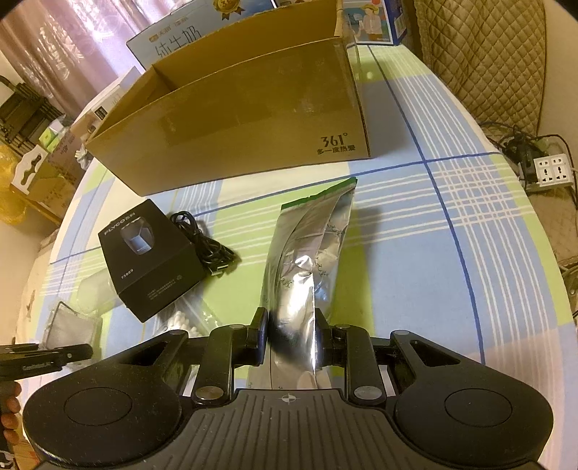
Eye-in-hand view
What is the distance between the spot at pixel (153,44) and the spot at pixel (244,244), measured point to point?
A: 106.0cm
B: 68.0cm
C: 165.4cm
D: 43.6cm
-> D
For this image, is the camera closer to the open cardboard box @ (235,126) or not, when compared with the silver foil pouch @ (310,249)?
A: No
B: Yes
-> A
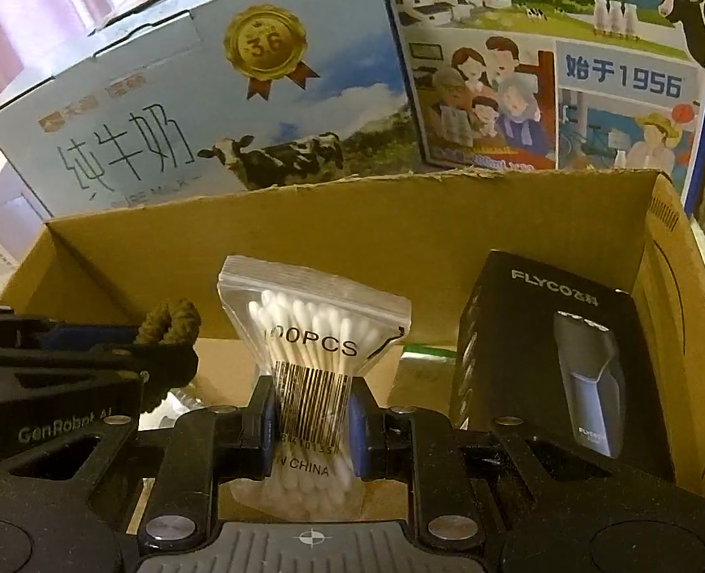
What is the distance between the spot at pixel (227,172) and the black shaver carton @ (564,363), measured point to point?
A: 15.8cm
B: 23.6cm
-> B
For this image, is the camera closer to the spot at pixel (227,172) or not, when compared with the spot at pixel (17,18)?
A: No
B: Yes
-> B
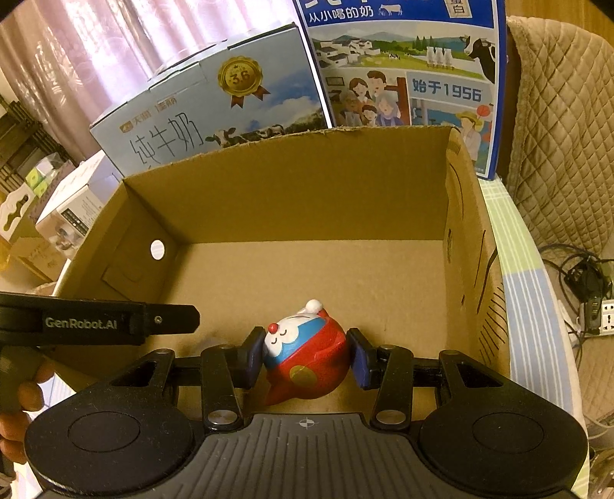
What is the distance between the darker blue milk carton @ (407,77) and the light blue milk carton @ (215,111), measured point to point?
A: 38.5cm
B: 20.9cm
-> B
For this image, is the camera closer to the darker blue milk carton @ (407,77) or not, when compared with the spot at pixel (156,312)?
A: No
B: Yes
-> A
